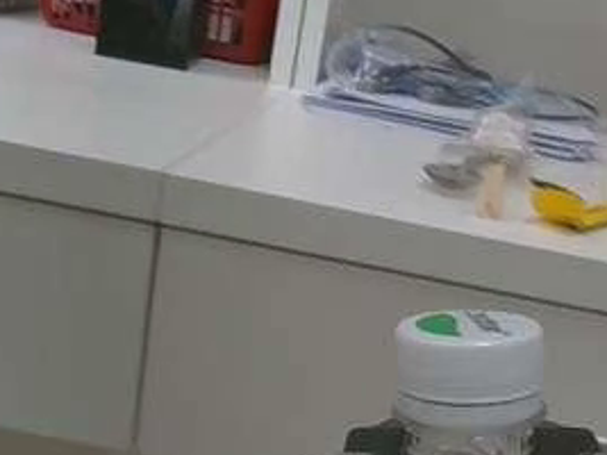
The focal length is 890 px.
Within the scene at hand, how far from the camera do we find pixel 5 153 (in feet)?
1.31

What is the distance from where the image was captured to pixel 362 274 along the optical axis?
0.39 meters

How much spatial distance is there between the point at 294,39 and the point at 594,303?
412 mm

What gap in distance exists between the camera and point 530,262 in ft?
1.25

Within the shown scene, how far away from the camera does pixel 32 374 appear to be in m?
0.42

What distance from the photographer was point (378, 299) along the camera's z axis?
0.39m

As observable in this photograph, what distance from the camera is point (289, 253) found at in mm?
394

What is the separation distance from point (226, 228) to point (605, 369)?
0.18 metres

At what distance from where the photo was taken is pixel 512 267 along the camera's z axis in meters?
0.38

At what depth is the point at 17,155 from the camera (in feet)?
1.31

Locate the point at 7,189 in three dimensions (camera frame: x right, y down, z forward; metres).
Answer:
(-0.126, -0.016, 0.403)

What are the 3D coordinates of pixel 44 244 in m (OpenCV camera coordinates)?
(-0.111, 0.008, 0.405)

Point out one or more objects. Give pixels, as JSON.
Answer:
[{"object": "white cap", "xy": [469, 415]}]
